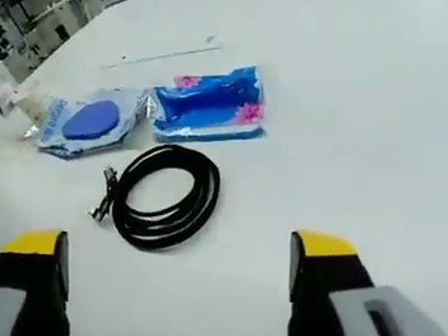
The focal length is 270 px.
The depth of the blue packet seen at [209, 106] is 297 mm.
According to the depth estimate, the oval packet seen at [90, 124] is 345 mm from the camera.
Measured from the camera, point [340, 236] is 182 mm away.
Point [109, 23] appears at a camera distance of 762 mm.
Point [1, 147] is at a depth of 423 mm.
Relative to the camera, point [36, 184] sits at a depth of 311 mm.
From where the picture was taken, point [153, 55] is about 454 mm away.
